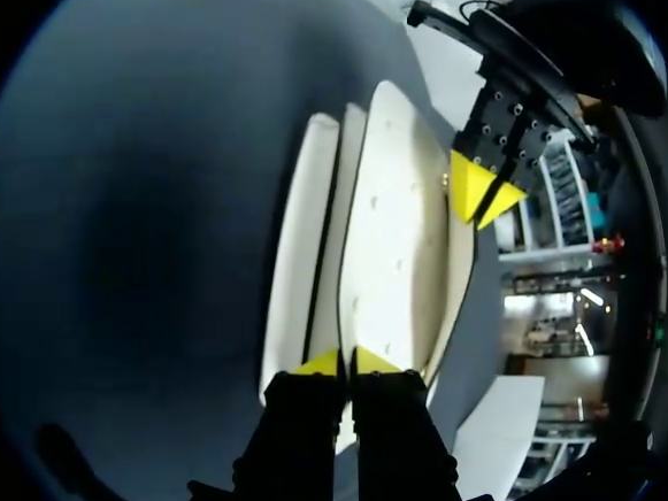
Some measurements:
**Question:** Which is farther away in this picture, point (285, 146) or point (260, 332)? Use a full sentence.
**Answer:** Of point (285, 146) and point (260, 332), the one farther from the camera is point (285, 146).

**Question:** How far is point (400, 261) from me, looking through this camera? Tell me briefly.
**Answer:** Measured from the camera, point (400, 261) is 13.5 cm away.

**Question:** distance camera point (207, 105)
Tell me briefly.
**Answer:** By my estimate, point (207, 105) is 12.5 cm from the camera.

